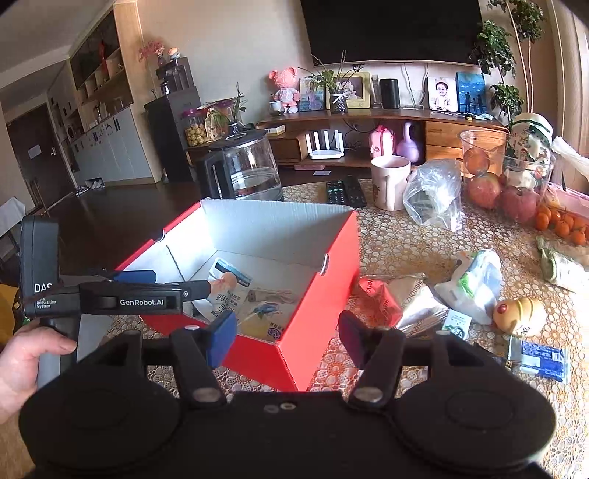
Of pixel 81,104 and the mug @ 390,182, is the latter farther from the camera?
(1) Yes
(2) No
(2) No
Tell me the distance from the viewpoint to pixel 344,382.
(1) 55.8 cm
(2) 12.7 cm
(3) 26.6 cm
(3) 26.6 cm
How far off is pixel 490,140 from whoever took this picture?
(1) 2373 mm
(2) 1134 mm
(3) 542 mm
(2) 1134 mm
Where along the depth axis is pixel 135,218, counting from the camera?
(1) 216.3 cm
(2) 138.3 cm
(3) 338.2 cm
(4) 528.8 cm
(1) 216.3 cm
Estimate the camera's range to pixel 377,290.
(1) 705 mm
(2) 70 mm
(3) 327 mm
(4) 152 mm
(3) 327 mm
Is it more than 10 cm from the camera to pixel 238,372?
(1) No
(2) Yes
(2) Yes
